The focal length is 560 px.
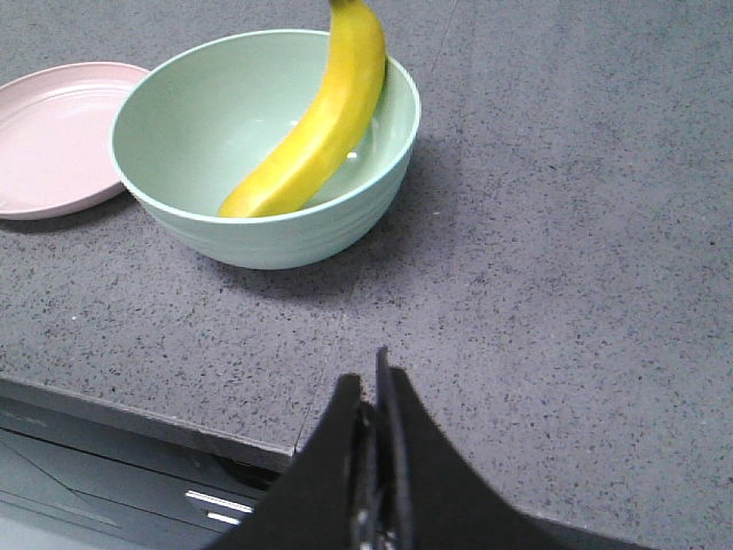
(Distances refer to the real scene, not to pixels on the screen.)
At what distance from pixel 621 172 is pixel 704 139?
86 mm

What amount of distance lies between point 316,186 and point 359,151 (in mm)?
54

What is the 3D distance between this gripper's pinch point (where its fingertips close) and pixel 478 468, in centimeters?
21.5

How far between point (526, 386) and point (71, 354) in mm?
285

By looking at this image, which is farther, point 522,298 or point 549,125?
point 549,125

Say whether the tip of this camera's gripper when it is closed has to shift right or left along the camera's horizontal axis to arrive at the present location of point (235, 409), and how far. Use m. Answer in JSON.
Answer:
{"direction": "left", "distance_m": 0.078}

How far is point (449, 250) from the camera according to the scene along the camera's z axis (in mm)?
405

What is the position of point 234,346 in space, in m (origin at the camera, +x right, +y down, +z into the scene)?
(-0.083, 0.054, 0.362)

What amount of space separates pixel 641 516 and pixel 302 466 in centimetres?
27.7

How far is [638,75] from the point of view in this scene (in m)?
0.530

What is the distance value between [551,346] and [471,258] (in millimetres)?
83

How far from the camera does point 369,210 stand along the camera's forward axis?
334 millimetres

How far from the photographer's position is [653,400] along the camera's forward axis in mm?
327

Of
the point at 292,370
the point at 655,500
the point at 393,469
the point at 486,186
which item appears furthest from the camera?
the point at 486,186

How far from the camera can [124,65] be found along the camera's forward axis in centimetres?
52.8

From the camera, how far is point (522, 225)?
41.7 cm

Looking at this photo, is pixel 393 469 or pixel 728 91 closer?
pixel 393 469

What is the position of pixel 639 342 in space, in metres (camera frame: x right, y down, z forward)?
(0.171, 0.050, 0.352)

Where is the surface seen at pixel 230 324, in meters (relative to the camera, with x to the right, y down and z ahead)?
(-0.087, 0.042, 0.372)

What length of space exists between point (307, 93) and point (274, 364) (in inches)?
8.50

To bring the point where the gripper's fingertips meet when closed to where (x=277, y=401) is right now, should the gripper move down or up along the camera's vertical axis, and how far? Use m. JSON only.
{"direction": "down", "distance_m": 0.051}

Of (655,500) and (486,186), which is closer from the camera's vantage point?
(655,500)

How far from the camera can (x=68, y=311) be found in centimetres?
38.5

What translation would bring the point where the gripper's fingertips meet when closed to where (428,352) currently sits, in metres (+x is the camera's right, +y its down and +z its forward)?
(0.038, 0.025, 0.237)

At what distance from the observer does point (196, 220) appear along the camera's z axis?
0.987 feet

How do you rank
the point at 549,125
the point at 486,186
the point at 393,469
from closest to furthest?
the point at 393,469
the point at 486,186
the point at 549,125

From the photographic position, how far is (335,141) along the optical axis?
38.5 centimetres
